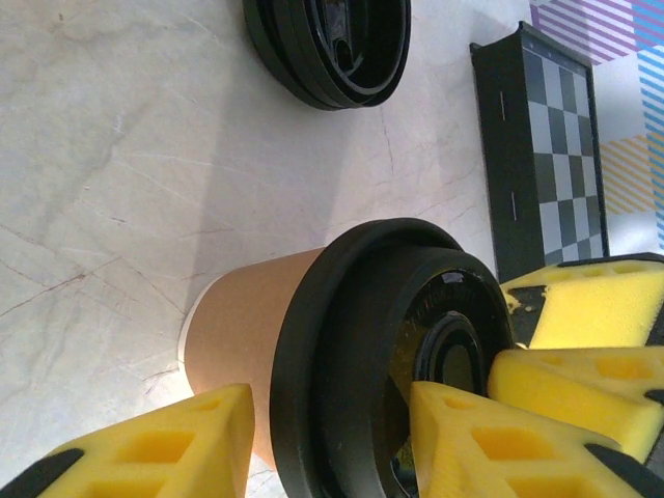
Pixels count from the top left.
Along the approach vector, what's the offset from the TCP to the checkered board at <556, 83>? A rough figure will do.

31 centimetres

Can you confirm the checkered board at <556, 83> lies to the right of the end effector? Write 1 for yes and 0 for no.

1

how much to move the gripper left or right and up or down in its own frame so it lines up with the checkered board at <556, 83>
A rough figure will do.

right: 20 centimetres; up: 5 centimetres

